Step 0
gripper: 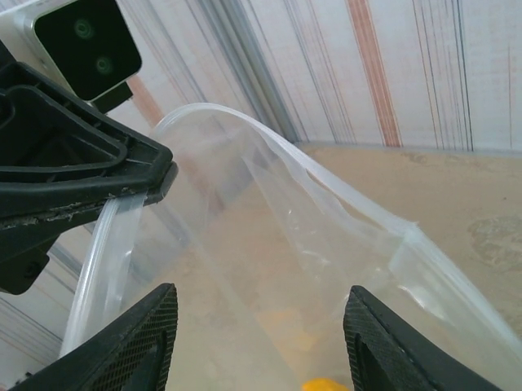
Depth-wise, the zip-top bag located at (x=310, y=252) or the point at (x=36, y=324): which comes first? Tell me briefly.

Should be the zip-top bag located at (x=310, y=252).

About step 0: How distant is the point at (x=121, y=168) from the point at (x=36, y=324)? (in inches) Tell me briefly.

~25.5 inches

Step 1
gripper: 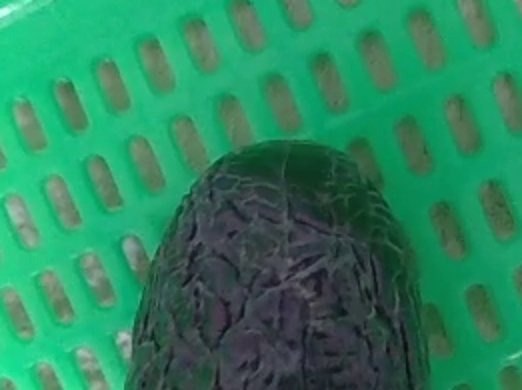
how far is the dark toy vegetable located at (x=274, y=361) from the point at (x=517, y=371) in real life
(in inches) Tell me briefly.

Around 1.9 inches, point to point.

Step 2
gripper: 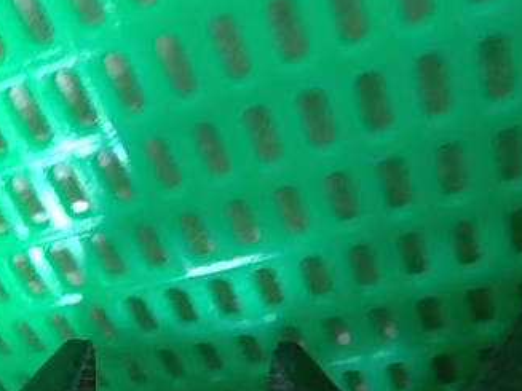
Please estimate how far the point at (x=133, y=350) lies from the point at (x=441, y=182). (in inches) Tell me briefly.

I get 2.1 inches.

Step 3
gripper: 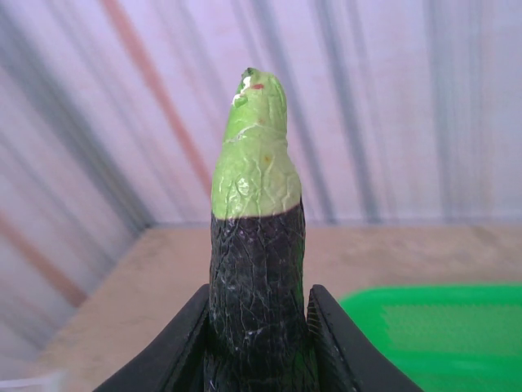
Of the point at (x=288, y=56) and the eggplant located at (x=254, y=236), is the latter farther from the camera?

No

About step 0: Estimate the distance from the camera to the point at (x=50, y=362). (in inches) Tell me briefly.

It's 23.6 inches away.

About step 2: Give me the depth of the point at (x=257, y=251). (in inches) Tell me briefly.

3.4 inches or so.

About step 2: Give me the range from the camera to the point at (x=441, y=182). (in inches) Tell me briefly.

Roughly 3.2 inches.

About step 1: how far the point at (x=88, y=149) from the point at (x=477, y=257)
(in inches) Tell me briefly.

That's roughly 2.2 inches.

